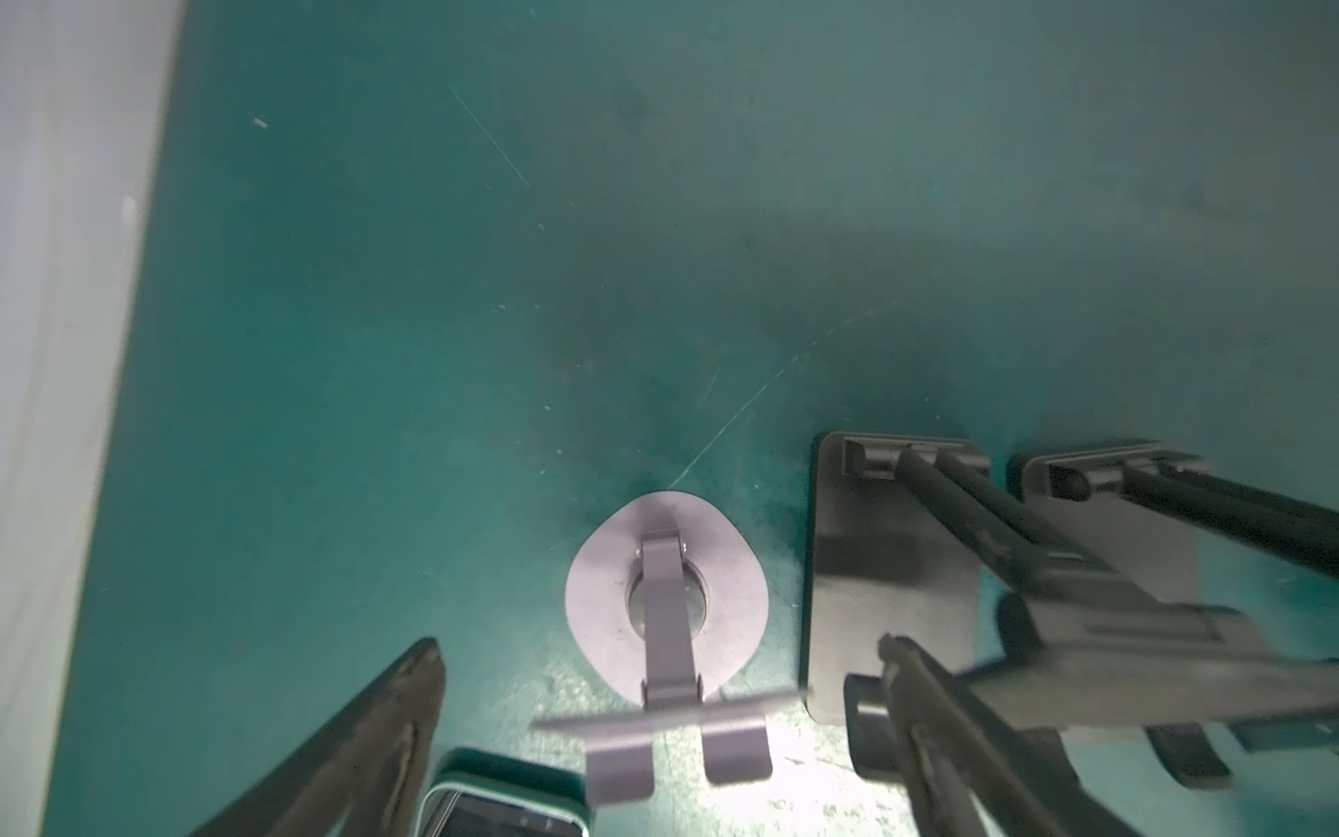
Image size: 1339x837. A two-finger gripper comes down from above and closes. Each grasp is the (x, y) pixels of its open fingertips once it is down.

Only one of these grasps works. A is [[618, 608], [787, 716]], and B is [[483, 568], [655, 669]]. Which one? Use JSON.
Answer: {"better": "A", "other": "finger_hits_object"}

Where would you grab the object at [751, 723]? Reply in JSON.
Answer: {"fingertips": [[588, 637], [776, 732]]}

